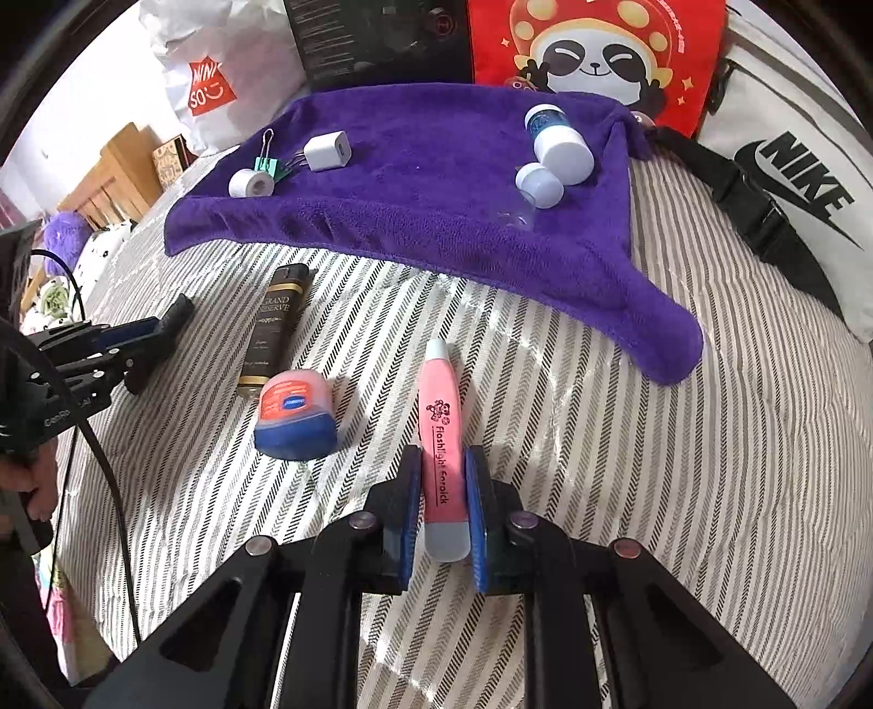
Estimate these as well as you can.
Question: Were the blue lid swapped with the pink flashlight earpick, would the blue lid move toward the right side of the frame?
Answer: yes

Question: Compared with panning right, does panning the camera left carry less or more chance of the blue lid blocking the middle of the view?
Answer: more

